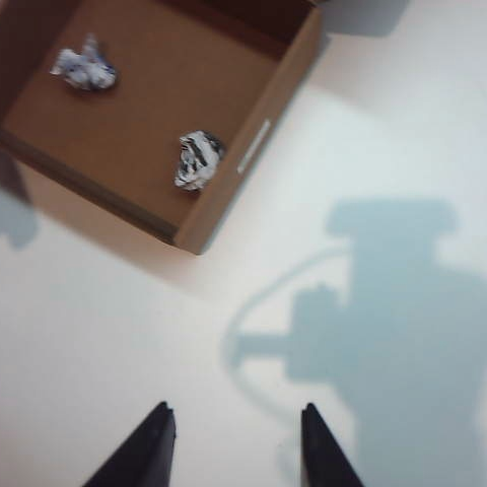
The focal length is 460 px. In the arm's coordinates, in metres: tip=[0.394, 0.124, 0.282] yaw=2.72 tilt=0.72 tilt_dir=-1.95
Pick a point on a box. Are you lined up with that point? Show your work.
Box: pixel (217, 66)
Where the gripper would land if lowered vertically: (285, 349)
Offset right in the image ≈ -0.059 m
Offset up in the image ≈ 0.219 m
Image right, in the arm's axes = (cos(yaw), sin(yaw)) = (cos(2.72), sin(2.72)) = (-0.912, 0.409)
Image up, in the arm's axes = (-sin(yaw), cos(yaw)) = (-0.409, -0.912)
Move = offset right × image right + offset up × image up = -0.059 × (-0.912, 0.409) + 0.219 × (-0.409, -0.912) = (-0.036, -0.224) m
Target = tip + move = (0.394, 0.124) + (-0.036, -0.224) = (0.358, -0.100) m
Distance to move = √((-0.036)² + (-0.224)²) = 0.227 m
Lined up (within 0.02 m)? 0.227 ≥ 0.02, so no
